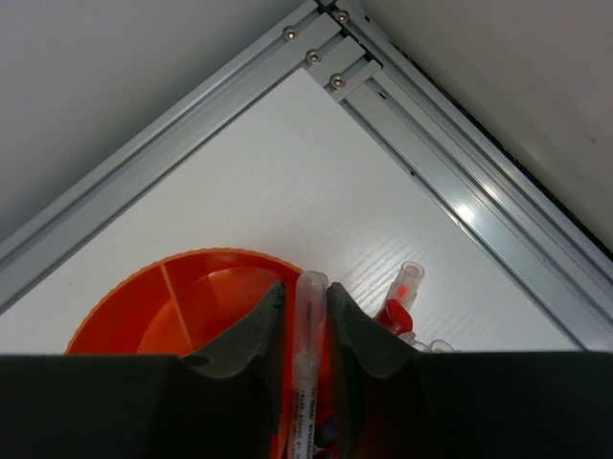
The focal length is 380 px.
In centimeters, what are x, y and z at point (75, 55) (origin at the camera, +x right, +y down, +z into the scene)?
(-14.5, -10.8, 22.9)

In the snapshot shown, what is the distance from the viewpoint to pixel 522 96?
0.896 feet

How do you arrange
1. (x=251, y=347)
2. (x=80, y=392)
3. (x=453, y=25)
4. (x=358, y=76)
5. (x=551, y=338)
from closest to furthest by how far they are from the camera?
(x=80, y=392)
(x=251, y=347)
(x=551, y=338)
(x=453, y=25)
(x=358, y=76)

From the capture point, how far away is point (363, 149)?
0.279 meters

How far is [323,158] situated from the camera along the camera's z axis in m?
0.278

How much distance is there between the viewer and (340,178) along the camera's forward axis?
275 mm

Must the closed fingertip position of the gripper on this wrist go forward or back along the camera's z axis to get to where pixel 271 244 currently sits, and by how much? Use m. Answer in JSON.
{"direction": "forward", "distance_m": 0.120}

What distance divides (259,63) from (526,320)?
0.282m

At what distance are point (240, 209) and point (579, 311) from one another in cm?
25.5

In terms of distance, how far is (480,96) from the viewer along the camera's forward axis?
0.308 meters

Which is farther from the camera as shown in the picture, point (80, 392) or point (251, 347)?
point (251, 347)

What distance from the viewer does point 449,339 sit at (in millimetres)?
255

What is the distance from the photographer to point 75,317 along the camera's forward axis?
262mm

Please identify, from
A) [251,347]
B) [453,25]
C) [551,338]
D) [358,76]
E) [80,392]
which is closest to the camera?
[80,392]

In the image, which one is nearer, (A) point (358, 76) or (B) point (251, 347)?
(B) point (251, 347)

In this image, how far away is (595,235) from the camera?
0.308m

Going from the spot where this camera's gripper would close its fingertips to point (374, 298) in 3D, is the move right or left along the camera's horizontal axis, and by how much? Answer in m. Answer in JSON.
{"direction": "right", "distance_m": 0.046}

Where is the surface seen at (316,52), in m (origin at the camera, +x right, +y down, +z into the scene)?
(0.004, -0.149, 0.310)

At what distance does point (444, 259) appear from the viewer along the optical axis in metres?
0.265

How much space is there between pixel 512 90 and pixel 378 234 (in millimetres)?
148

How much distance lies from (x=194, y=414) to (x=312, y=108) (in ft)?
0.863

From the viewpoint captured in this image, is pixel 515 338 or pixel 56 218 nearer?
pixel 515 338

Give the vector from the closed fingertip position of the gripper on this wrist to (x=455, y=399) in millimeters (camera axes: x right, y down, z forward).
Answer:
(18, -5, -108)

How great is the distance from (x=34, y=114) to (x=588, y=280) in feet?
1.321

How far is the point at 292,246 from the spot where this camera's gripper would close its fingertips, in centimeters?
12.0

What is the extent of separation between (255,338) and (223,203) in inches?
7.62

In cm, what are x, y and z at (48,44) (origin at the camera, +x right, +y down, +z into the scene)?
(-15.1, -10.8, 21.4)
